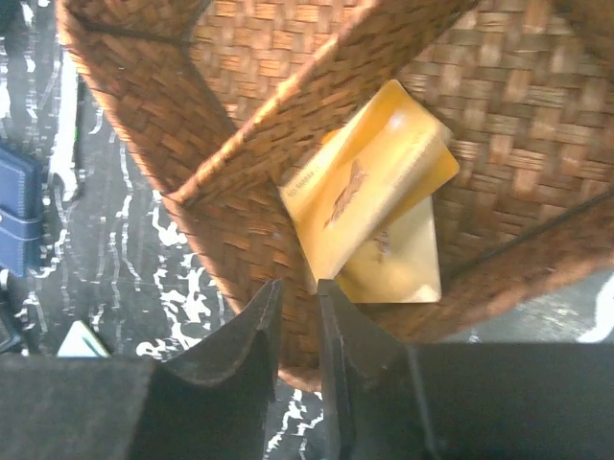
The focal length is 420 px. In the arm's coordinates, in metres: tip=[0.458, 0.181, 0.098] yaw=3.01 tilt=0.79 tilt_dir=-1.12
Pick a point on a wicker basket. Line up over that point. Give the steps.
Wicker basket: pixel (568, 81)
Going straight down, the gripper lands at: (350, 253)
Offset right in the image: about 0.078 m
Offset up in the image: about 0.073 m
Image right, in the arm's axes = (cos(yaw), sin(yaw)) = (cos(3.01), sin(3.01)) = (-0.991, 0.131)
Image up, in the arm's axes = (-sin(yaw), cos(yaw)) = (-0.131, -0.991)
Move = offset right * image right + offset up * image up = 0.078 * (-0.991, 0.131) + 0.073 * (-0.131, -0.991) = (-0.087, -0.062) m
New position = tip + move = (0.458, 0.181) + (-0.087, -0.062) = (0.371, 0.119) m
Length of the move = sqrt((-0.087)^2 + (-0.062)^2) = 0.107 m
Lined up to begin with (within 0.02 m)? 0.107 >= 0.02, so no
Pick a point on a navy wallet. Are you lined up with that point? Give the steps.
Navy wallet: pixel (6, 172)
Going straight down, the gripper lands at: (350, 253)
Offset right in the image: about -0.293 m
Offset up in the image: about 0.025 m
Image right, in the arm's axes = (cos(yaw), sin(yaw)) = (cos(3.01), sin(3.01)) = (-0.991, 0.131)
Image up, in the arm's axes = (-sin(yaw), cos(yaw)) = (-0.131, -0.991)
Move = offset right * image right + offset up * image up = -0.293 * (-0.991, 0.131) + 0.025 * (-0.131, -0.991) = (0.287, -0.063) m
New position = tip + move = (0.458, 0.181) + (0.287, -0.063) = (0.745, 0.118) m
Length of the move = sqrt(0.287^2 + (-0.063)^2) = 0.294 m
Lined up (within 0.02 m)? 0.294 >= 0.02, so no
